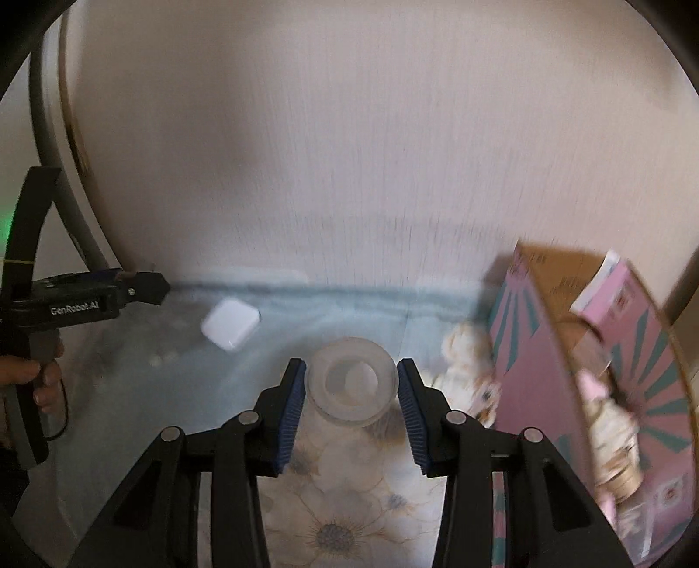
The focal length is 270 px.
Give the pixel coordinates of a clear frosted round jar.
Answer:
[352,385]

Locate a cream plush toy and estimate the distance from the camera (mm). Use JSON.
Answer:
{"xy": [470, 363], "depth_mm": 223}

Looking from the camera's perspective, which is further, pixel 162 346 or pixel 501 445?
pixel 162 346

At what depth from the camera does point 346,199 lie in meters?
0.20

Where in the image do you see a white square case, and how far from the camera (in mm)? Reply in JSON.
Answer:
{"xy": [230, 323], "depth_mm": 265}

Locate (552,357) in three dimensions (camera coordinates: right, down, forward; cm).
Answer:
(11.9, 3.7, 12.2)

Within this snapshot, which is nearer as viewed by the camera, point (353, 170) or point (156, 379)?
point (353, 170)

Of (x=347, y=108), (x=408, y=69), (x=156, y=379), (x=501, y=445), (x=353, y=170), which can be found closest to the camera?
(x=501, y=445)

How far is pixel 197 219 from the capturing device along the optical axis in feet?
0.76

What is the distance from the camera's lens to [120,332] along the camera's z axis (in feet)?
0.87

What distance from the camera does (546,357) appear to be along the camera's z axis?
0.13m

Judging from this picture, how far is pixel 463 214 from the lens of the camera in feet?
0.64

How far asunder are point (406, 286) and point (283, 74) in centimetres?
21.4

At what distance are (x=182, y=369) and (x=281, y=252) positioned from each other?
16.1cm

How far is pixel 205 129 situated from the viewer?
166 mm

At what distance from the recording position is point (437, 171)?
0.17 metres

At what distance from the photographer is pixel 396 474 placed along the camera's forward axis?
162 millimetres

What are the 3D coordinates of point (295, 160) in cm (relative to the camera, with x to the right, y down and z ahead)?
(-4.2, -10.1, 18.3)

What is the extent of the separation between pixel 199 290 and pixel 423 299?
268 mm

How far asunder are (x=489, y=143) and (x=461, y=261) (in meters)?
0.11

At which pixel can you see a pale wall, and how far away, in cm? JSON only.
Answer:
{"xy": [350, 153], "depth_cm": 17.5}
